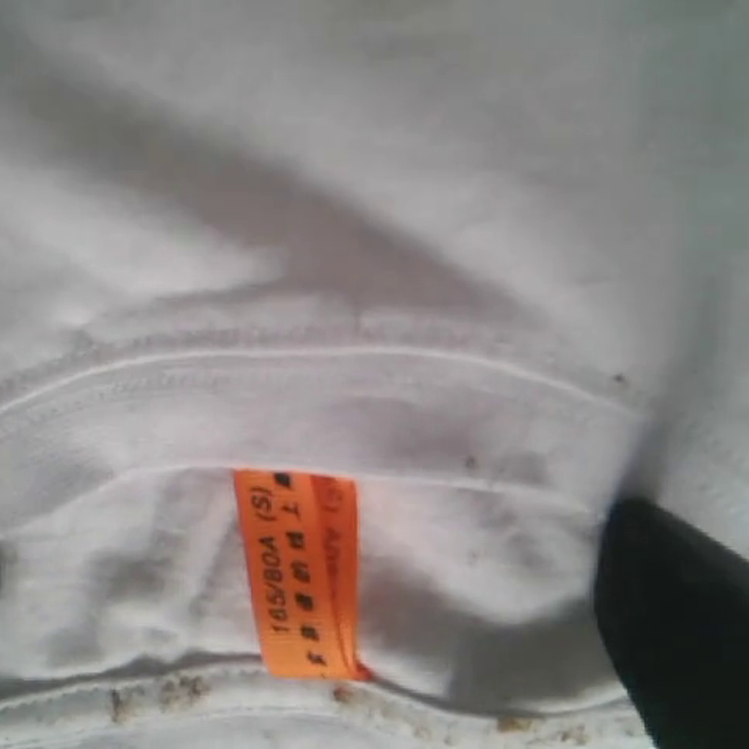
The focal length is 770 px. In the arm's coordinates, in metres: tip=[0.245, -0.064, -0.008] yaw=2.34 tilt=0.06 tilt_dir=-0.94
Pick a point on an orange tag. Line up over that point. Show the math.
Orange tag: at (295, 515)
Going straight down, the gripper lands at: (305, 558)
Offset right in the image ≈ -0.002 m
Offset up in the image ≈ 0.013 m
Image right, in the arm's axes = (cos(yaw), sin(yaw)) = (cos(2.34), sin(2.34)) = (-0.696, 0.718)
Image up, in the arm's axes = (-sin(yaw), cos(yaw)) = (-0.718, -0.696)
Move = offset right · image right + offset up · image up = -0.002 · (-0.696, 0.718) + 0.013 · (-0.718, -0.696) = (-0.008, -0.010) m
New position = tip + move = (0.245, -0.064) + (-0.008, -0.010) = (0.237, -0.074) m
Length of the move = √((-0.008)² + (-0.010)²) = 0.013 m
Lined up before moving (within 0.02 m)? 0.013 < 0.02, so yes
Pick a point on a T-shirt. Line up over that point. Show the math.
T-shirt: at (456, 256)
Going straight down, the gripper lands at: (305, 558)
Offset right in the image ≈ 0.018 m
Offset up in the image ≈ 0.051 m
Image right, in the arm's axes = (cos(yaw), sin(yaw)) = (cos(2.34), sin(2.34)) = (-0.696, 0.718)
Image up, in the arm's axes = (-sin(yaw), cos(yaw)) = (-0.718, -0.696)
Move = offset right · image right + offset up · image up = 0.018 · (-0.696, 0.718) + 0.051 · (-0.718, -0.696) = (-0.049, -0.023) m
New position = tip + move = (0.245, -0.064) + (-0.049, -0.023) = (0.196, -0.087) m
Length of the move = √((-0.049)² + (-0.023)²) = 0.054 m
Lined up before moving (within 0.02 m)? 0.054 ≥ 0.02, so no
